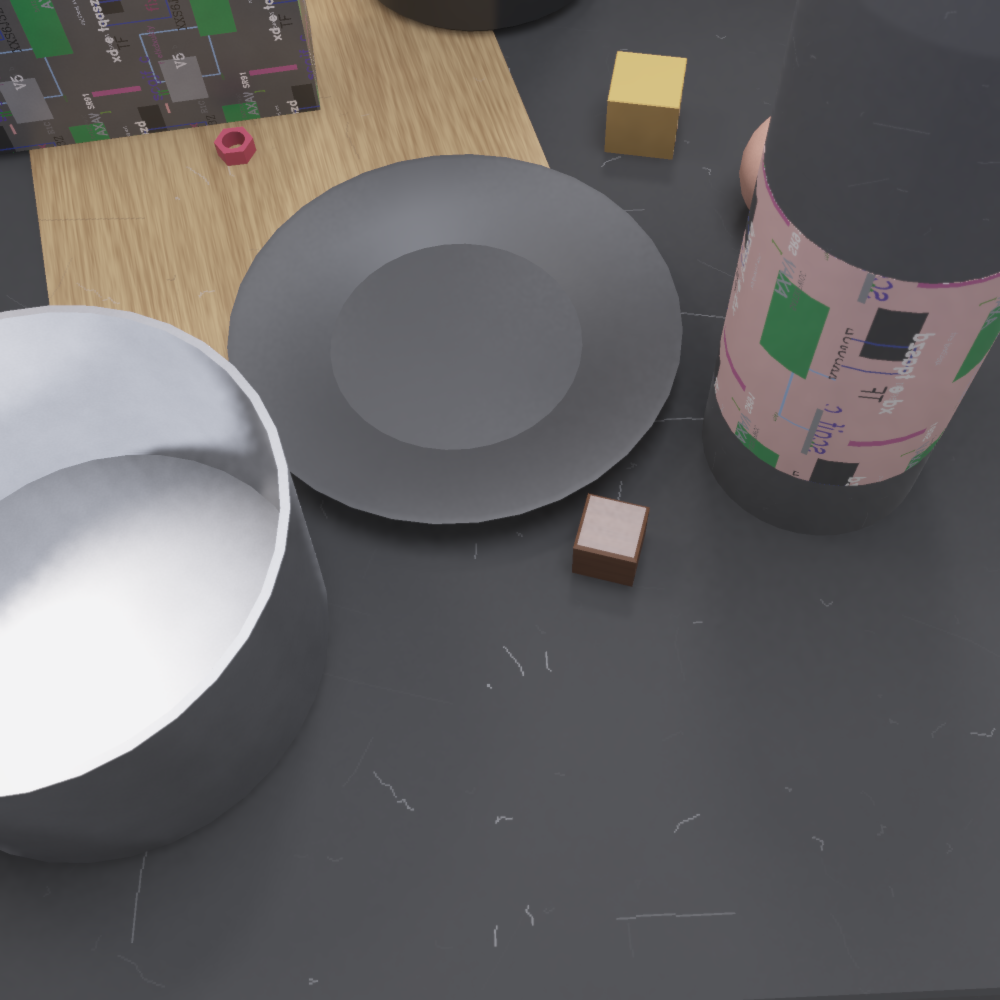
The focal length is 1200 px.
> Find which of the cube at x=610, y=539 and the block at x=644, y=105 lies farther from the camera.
the block
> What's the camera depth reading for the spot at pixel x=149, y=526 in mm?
471 mm
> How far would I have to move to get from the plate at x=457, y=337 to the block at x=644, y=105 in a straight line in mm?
139 mm
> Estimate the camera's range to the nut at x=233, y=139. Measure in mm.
570 mm
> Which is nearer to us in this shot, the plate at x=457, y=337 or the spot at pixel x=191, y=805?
the spot at pixel x=191, y=805
